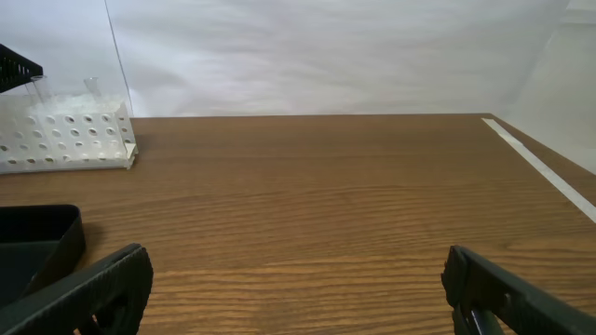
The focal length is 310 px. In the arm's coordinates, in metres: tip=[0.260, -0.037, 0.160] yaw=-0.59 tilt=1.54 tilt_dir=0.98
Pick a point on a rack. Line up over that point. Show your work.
Rack: pixel (65, 139)
Spot straight below the gripper: below the picture
Offset right in the picture ≈ -0.308 m
Offset up in the picture ≈ 0.293 m
Picture right, in the arm's axes = (cos(yaw), sin(yaw)) = (cos(-0.59), sin(-0.59)) = (0.831, -0.556)
Picture up, in the arm's axes = (-sin(yaw), cos(yaw)) = (0.556, 0.831)
Move = offset right · picture right + offset up · picture up = -0.308 · (0.831, -0.556) + 0.293 · (0.556, 0.831) = (-0.093, 0.415) m
New position = tip + move = (0.260, -0.037) + (-0.093, 0.415) = (0.167, 0.378) m
Distance to move = √((-0.093)² + 0.415²) = 0.425 m
Lined up to begin with (within 0.02 m)? 0.425 ≥ 0.02, so no
